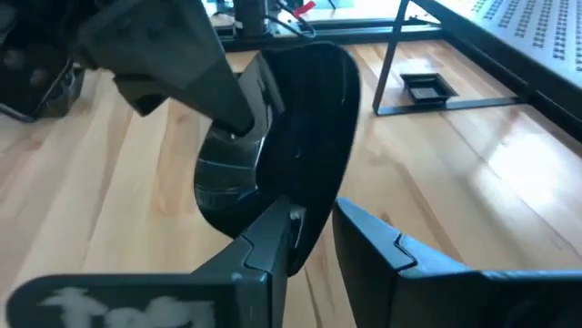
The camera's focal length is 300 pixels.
- gripper approach distance the small square black plate at x=427, y=87: 35 cm
- sideways move to the small square black plate at x=427, y=87: Right 19 cm
